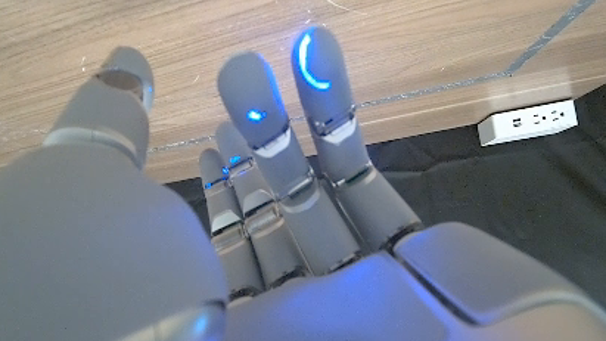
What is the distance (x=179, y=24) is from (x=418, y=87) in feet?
1.041

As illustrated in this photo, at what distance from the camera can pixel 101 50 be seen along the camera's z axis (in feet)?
0.847

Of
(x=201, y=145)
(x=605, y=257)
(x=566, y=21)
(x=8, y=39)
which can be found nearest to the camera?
(x=8, y=39)

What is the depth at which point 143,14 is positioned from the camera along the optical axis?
22.9 centimetres

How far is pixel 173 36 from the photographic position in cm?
25.7

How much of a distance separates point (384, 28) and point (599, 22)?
23.8 cm

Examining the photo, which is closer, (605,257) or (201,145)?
(201,145)

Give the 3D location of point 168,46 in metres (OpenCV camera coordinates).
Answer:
(-0.109, -0.091, 0.269)

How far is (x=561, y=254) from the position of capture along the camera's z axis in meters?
0.651

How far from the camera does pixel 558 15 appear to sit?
0.336 m

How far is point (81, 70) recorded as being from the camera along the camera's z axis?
279 mm

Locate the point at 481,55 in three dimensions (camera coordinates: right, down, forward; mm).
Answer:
(196, -115, 392)

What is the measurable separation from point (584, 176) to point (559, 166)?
4.3 centimetres

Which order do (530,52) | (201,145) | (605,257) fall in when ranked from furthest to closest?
(605,257)
(201,145)
(530,52)

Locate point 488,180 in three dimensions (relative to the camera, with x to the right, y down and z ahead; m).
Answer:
(0.374, 0.023, 0.695)

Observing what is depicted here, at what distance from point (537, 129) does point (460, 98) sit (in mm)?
228

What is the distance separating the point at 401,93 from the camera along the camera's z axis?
46.5 centimetres

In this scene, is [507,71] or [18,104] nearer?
[18,104]

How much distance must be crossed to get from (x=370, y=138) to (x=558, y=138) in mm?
362

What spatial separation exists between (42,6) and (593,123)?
0.827 m

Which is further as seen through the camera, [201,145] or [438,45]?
[201,145]

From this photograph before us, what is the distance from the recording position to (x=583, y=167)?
0.665 m

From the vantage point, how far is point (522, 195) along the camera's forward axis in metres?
0.681
